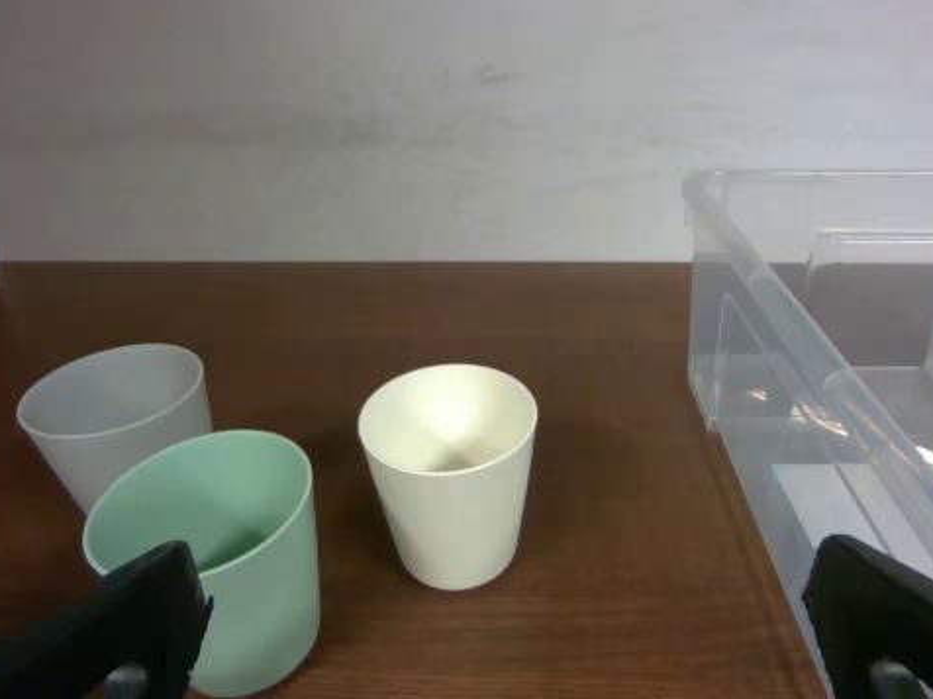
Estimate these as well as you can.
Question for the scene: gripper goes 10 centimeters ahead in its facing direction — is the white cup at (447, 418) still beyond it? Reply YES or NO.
YES.
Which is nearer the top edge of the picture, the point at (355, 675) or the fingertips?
The fingertips are closer to the top edge than the point at (355, 675).
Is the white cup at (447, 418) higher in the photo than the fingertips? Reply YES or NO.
YES.
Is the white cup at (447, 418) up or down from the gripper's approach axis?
For pointing at the white cup at (447, 418), the required vertical shift in the end effector's frame is down.
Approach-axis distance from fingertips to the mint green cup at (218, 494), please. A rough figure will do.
14 centimeters or so.
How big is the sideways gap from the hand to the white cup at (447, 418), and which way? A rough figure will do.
3 centimeters to the left, roughly.
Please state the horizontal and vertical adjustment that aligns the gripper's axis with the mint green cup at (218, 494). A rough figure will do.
You'd move 12 centimeters to the left and 10 centimeters down.
